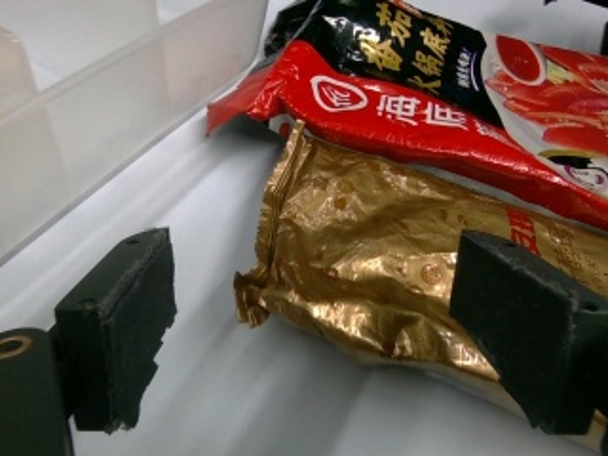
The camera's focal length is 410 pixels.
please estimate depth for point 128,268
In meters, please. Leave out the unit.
0.07

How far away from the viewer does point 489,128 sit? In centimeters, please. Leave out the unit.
18

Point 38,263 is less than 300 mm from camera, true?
yes

